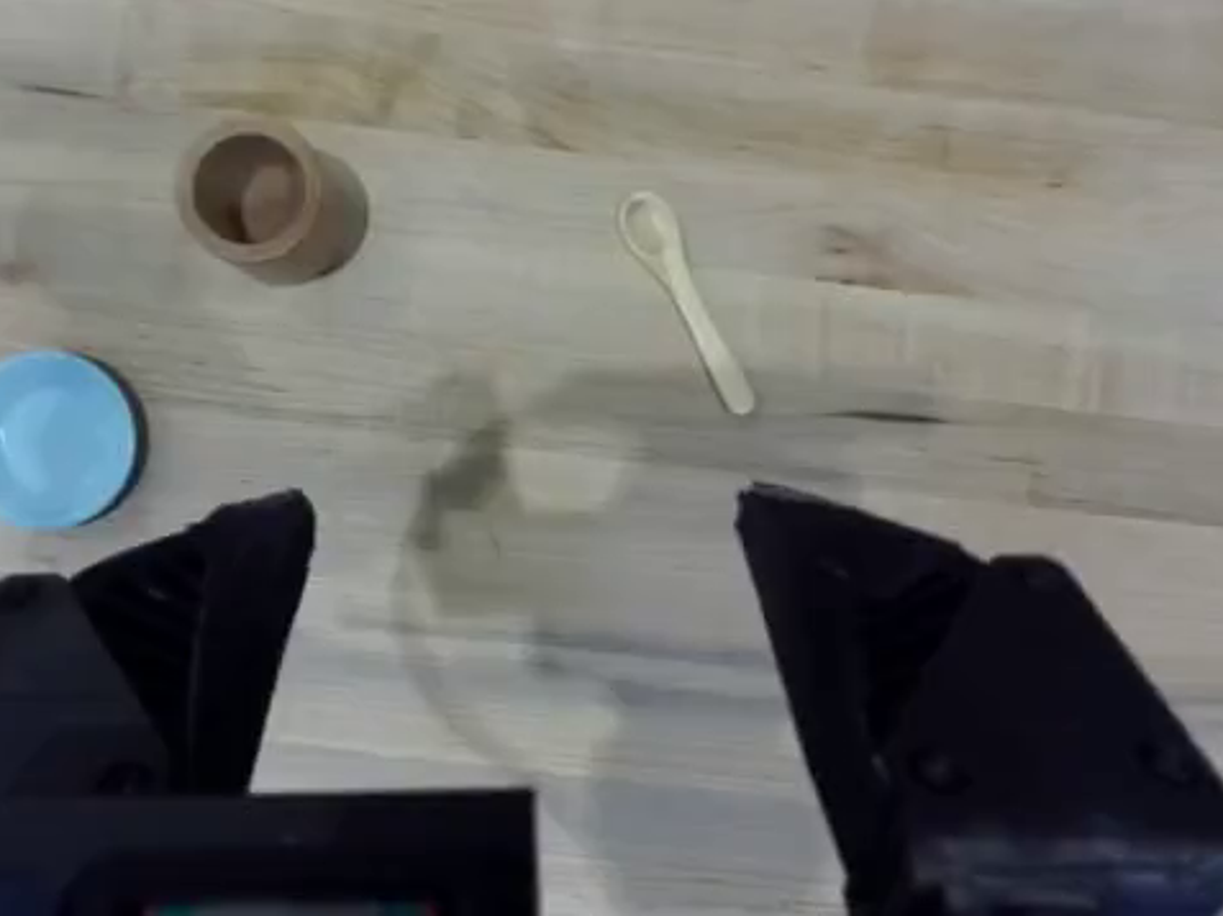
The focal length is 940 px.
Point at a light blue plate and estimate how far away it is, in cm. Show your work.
Position in the image: (49, 419)
Edge pixels: (46, 350), (46, 527)
Apparent size = 527 - 350 = 177 px
Physical size: about 7.8 cm
Distance = focal length * physical size / apparent size = 940 * 7.8 / 177 = 41.4 cm
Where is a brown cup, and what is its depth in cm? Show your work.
Position in the image: (270, 198)
Edge pixels: (193, 149), (349, 258)
Apparent size = sqrt((349 - 193)^2 + (258 - 149)^2) = 190 px
Physical size: about 7.9 cm
Distance = focal length * physical size / apparent size = 940 * 7.9 / 190 = 39.1 cm
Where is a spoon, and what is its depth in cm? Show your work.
Position in the image: (647, 221)
Edge pixels: (633, 197), (742, 415)
Apparent size = sqrt((742 - 633)^2 + (415 - 197)^2) = 244 px
Physical size: about 11.1 cm
Distance = focal length * physical size / apparent size = 940 * 11.1 / 244 = 42.8 cm
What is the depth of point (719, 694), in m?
0.431
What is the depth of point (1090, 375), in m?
0.434
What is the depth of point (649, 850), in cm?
43.0
